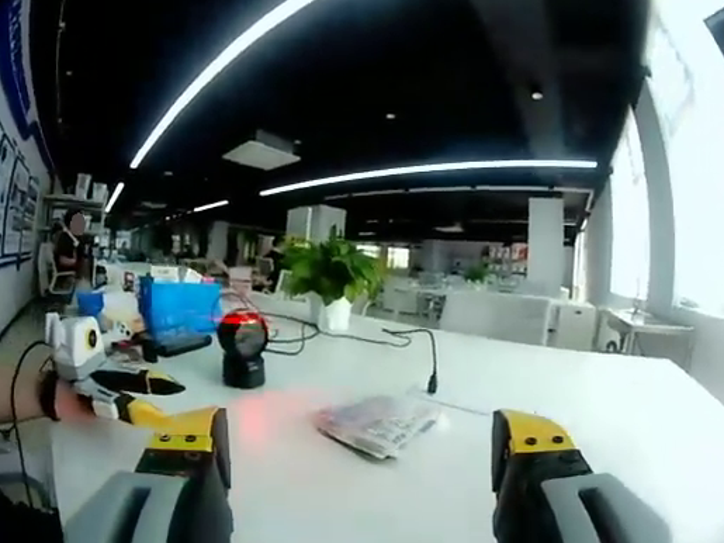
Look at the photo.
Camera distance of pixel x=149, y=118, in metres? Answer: Close to 2.890 metres.
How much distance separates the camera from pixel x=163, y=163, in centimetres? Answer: Approximately 446.1 centimetres.
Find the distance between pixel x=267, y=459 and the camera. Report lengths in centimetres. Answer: I'd estimate 28.8 centimetres.
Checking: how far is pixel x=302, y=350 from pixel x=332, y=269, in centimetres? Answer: approx 30.4 centimetres
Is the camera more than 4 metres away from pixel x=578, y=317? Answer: no
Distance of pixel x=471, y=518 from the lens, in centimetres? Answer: About 20.0 centimetres.
